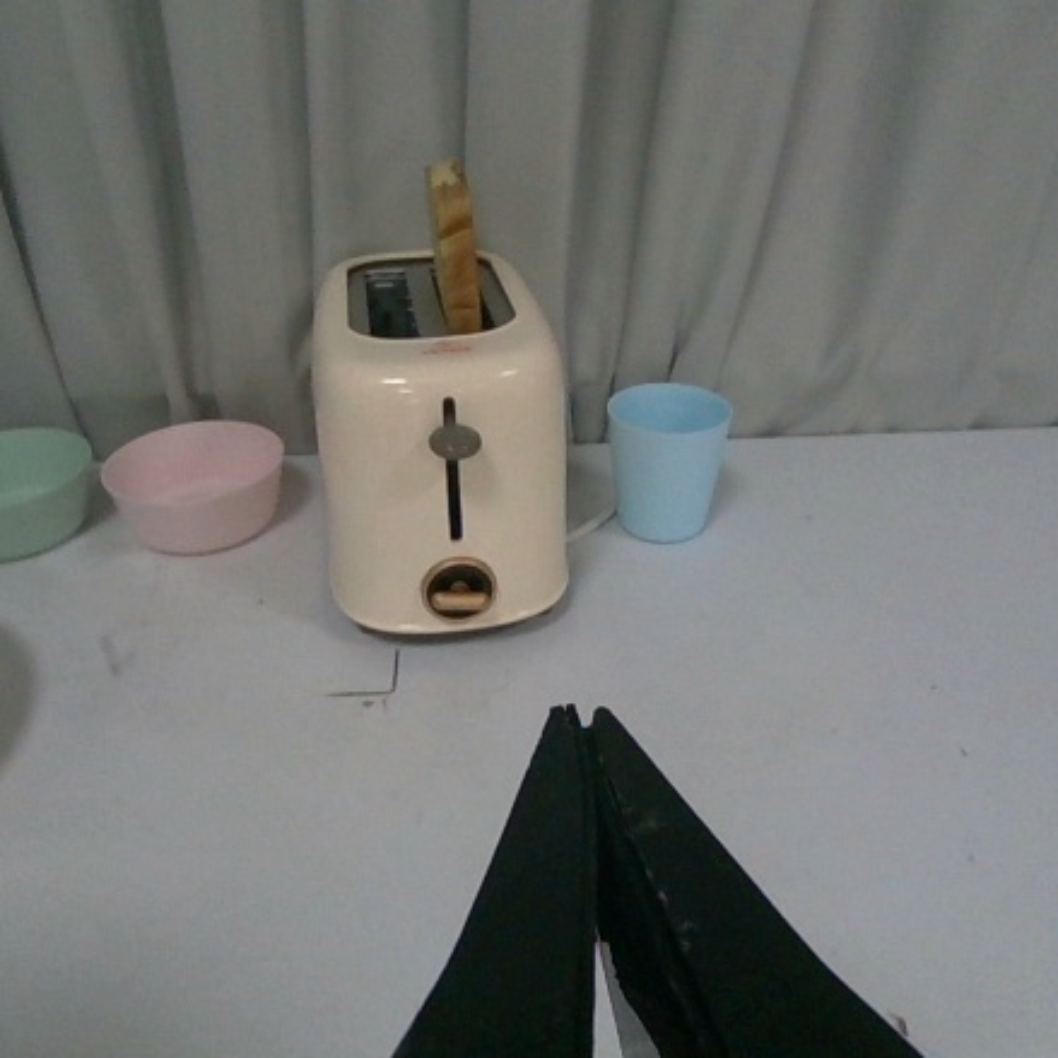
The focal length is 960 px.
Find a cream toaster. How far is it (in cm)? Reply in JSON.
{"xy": [444, 432], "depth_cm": 45.0}
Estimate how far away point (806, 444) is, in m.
0.73
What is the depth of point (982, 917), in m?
0.38
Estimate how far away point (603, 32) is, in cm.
57.0
